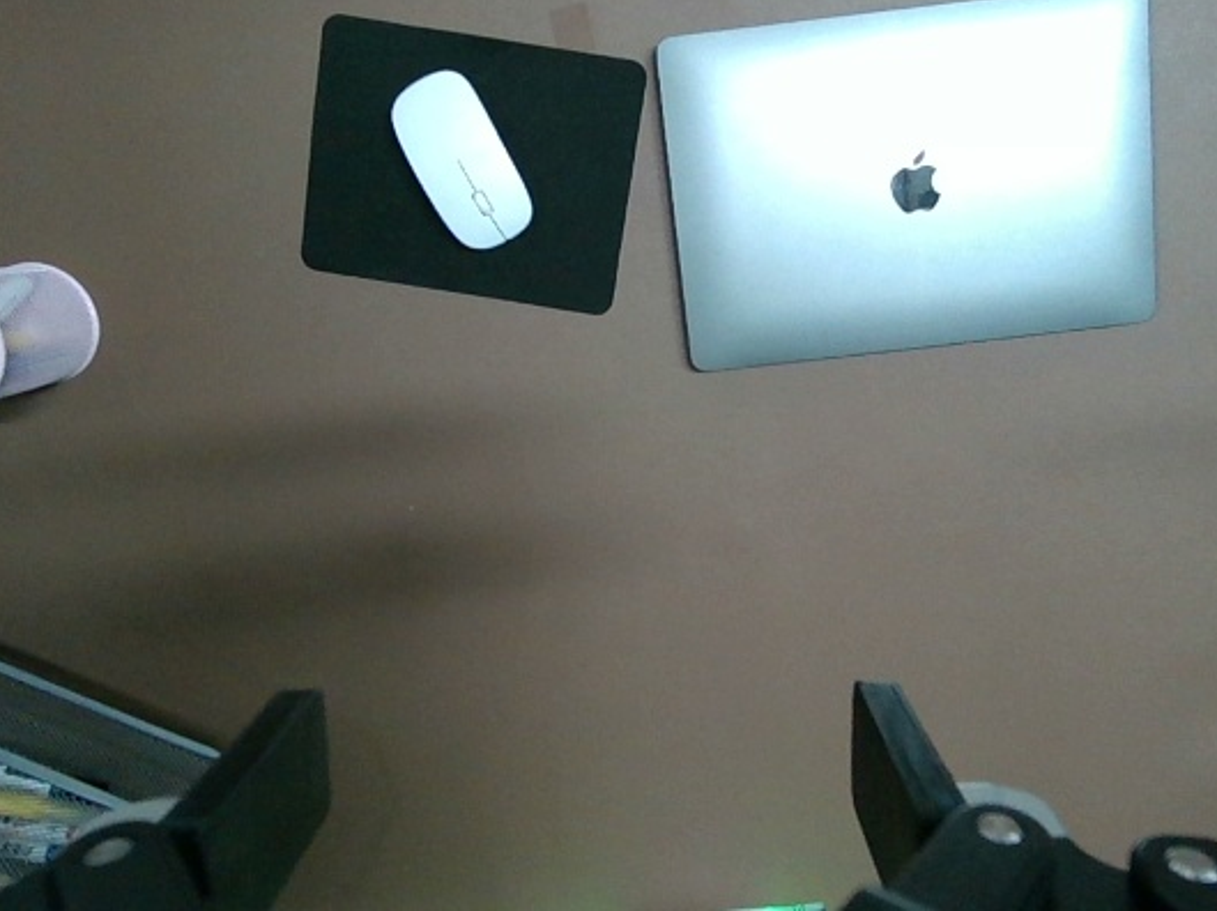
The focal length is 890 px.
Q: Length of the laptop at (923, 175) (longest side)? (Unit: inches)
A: Approx. 12 in.
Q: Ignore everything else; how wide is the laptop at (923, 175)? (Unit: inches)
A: Approx. 8 in.
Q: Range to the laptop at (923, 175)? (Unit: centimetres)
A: Approx. 56 cm.
